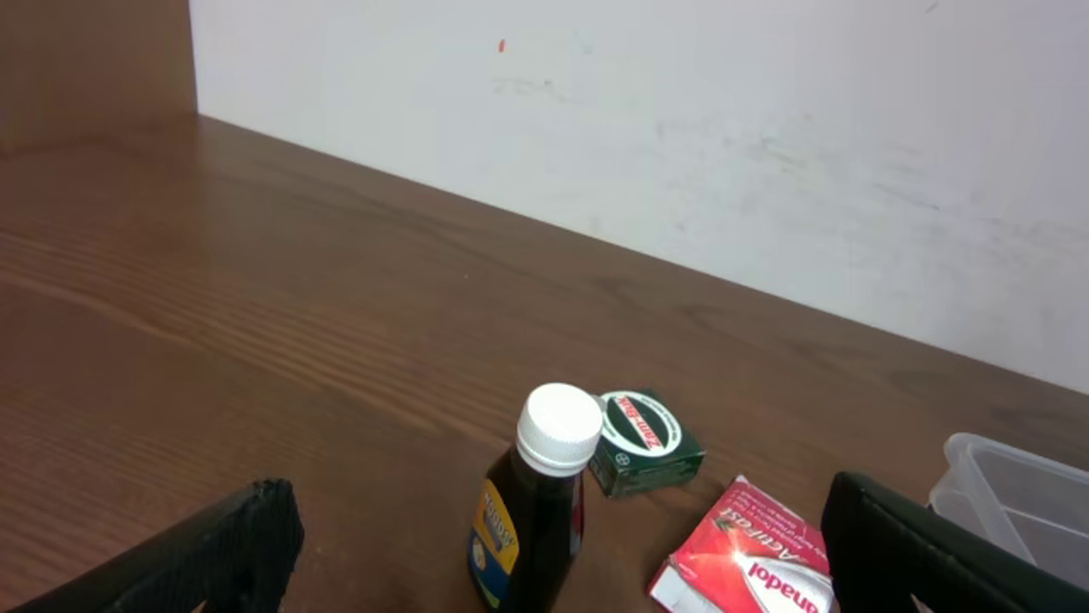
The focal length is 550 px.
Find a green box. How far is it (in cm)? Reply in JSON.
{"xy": [649, 457], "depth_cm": 31.4}
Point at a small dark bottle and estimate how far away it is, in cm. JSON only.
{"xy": [528, 520], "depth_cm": 20.8}
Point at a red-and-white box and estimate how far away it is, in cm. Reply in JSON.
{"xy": [746, 567], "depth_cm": 25.5}
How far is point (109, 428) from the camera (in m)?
0.278
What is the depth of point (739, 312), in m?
0.555
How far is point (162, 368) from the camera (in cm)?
31.9
